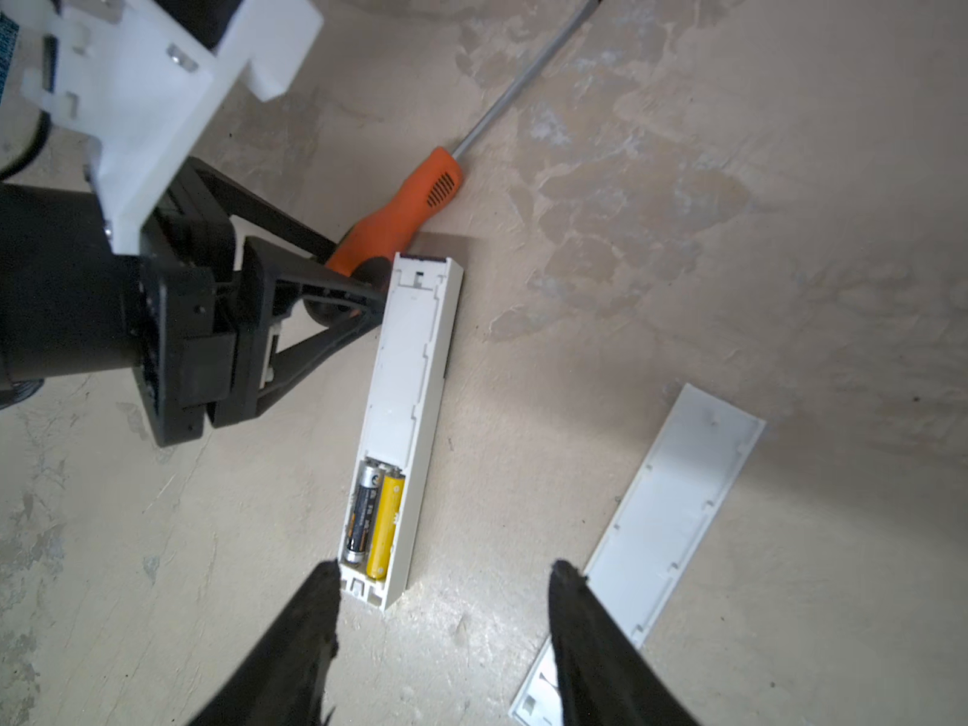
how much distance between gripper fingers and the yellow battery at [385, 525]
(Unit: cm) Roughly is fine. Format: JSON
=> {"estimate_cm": 9}
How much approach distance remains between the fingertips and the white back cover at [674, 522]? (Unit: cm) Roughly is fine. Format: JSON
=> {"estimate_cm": 5}
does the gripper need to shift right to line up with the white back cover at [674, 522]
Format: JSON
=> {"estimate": true}
